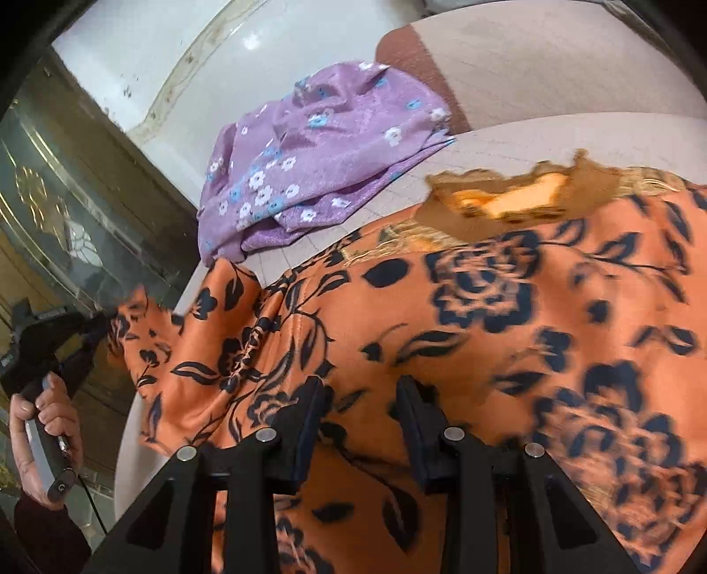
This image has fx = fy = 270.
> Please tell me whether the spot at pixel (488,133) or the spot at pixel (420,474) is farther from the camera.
The spot at pixel (488,133), I'd say.
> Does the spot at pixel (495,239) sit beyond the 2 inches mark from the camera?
yes
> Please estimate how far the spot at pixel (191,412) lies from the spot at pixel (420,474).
They're about 6.4 inches apart.
